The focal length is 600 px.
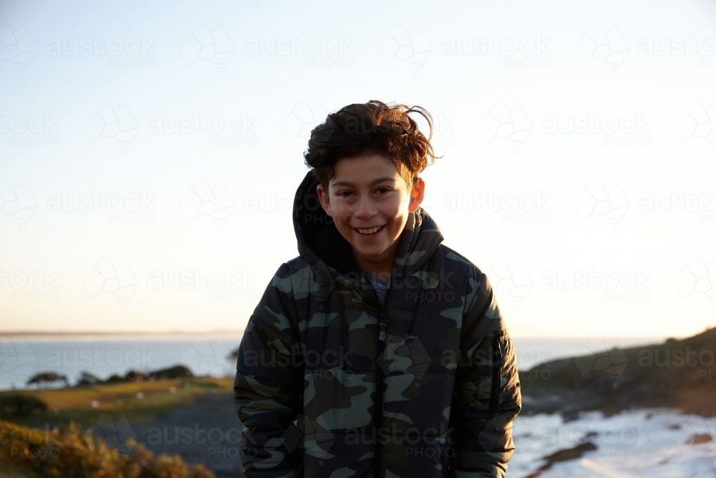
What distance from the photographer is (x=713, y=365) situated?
8.02 m

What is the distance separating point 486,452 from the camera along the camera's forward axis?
2.26 metres

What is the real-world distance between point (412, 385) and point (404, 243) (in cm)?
55

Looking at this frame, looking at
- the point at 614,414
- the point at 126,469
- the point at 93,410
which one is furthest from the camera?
the point at 614,414

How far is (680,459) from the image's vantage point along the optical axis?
7062 mm

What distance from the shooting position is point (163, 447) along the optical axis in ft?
21.3

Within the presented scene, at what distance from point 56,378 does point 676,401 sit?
8.28m

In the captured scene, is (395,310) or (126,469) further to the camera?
(126,469)

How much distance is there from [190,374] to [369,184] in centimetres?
801

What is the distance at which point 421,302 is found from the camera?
2.32 meters

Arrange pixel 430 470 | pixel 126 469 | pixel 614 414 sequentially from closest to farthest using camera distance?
pixel 430 470
pixel 126 469
pixel 614 414

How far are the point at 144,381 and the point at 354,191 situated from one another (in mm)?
7094

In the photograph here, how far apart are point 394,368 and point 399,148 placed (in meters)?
0.87

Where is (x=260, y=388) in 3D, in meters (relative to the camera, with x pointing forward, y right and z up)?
(2.27, -0.37, -0.56)

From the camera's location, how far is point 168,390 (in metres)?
8.09

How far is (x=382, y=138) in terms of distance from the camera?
238 cm

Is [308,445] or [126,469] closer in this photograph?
[308,445]

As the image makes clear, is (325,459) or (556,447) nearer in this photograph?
(325,459)

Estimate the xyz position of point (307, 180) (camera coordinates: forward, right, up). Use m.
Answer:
(2.57, -0.22, 0.25)

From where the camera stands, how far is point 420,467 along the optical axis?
217 centimetres

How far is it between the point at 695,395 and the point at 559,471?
2.27 meters

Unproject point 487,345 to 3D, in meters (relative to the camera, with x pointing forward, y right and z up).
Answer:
(2.31, 0.50, -0.41)

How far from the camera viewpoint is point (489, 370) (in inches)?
90.3
